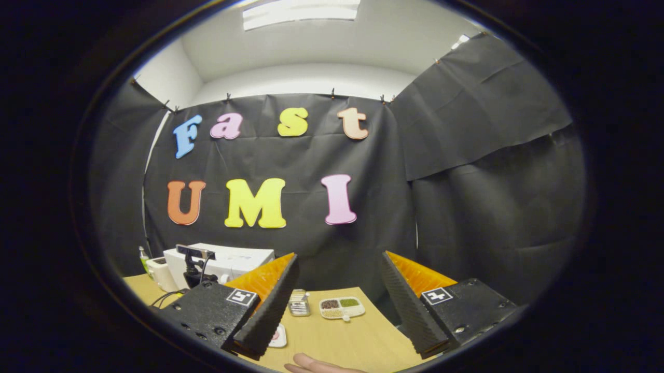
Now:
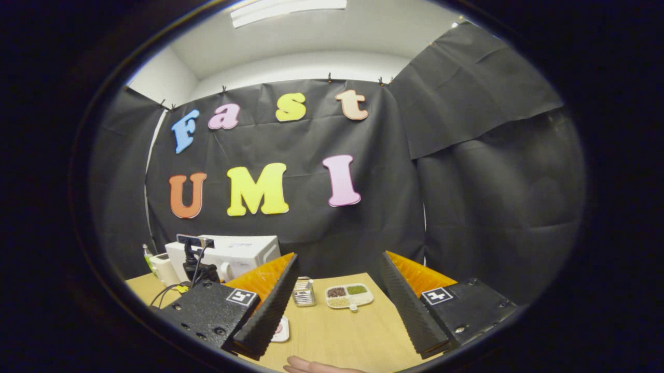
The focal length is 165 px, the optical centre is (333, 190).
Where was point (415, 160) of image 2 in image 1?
[411, 182]
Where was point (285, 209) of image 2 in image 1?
[282, 224]
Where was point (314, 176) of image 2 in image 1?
[312, 194]
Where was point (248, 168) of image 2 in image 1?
[247, 180]
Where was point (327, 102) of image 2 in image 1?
[329, 119]
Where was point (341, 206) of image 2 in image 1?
[337, 225]
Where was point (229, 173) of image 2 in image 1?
[228, 184]
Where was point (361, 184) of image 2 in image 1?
[358, 203]
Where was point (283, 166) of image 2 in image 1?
[282, 181]
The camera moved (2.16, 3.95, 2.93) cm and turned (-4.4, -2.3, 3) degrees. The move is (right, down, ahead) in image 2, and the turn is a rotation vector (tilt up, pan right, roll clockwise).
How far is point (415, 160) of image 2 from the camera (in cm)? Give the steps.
Same point in image 1: (411, 182)
Lens distortion: too large to triangulate
Depth by eye ~ 85.2 cm
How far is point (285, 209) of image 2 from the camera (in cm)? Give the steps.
Same point in image 1: (282, 224)
Lens distortion: too large to triangulate
Depth by eye ~ 79.8 cm
